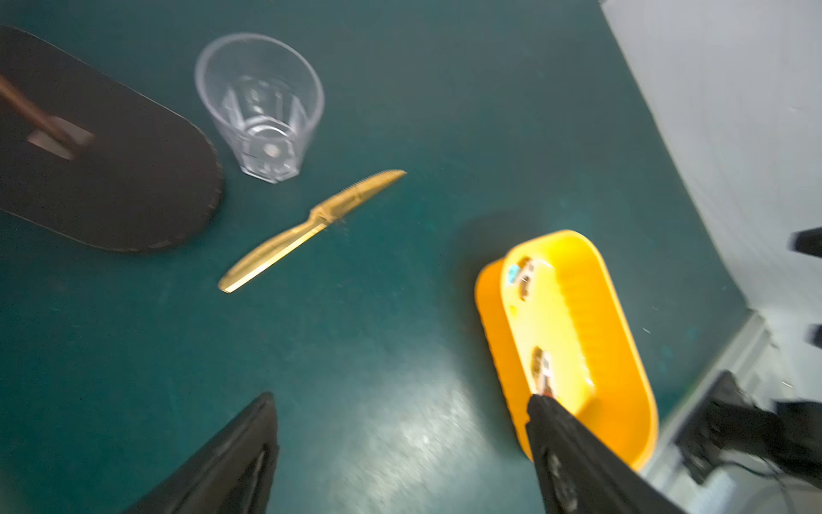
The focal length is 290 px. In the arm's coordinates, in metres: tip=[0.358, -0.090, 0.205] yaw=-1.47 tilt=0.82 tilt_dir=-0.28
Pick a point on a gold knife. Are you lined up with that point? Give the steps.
Gold knife: at (349, 198)
Spot straight below the gripper: (331, 365)
Offset right in the picture ≈ 0.008 m
Offset up in the picture ≈ 0.158 m
Picture right, in the arm's axes = (cos(yaw), sin(yaw)) = (cos(-1.47), sin(-1.47)) = (0.101, -0.995)
Picture up, in the arm's axes = (-sin(yaw), cos(yaw)) = (0.995, 0.101)
Move = offset right × picture right + offset up × picture up = 0.008 × (0.101, -0.995) + 0.158 × (0.995, 0.101) = (0.158, 0.008) m
Goal = tip + move = (0.358, -0.090) + (0.158, 0.008) = (0.516, -0.082) m
Distance to move = √(0.158² + 0.008²) = 0.158 m
Lined up (within 0.02 m)? 0.158 ≥ 0.02, so no
